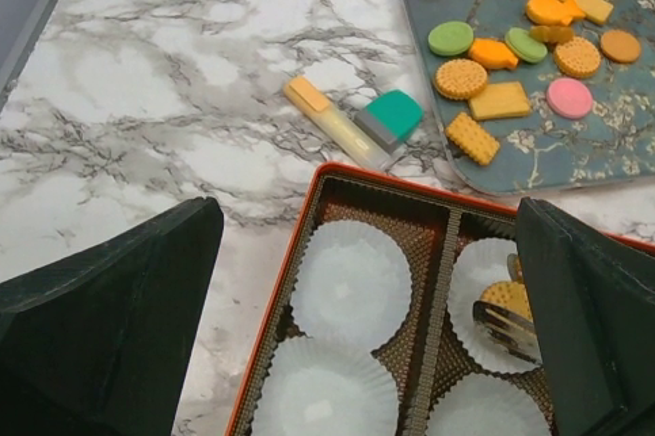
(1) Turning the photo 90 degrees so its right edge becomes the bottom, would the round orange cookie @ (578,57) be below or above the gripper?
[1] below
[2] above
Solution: 1
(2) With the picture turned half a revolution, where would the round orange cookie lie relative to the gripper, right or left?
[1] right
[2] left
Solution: 2
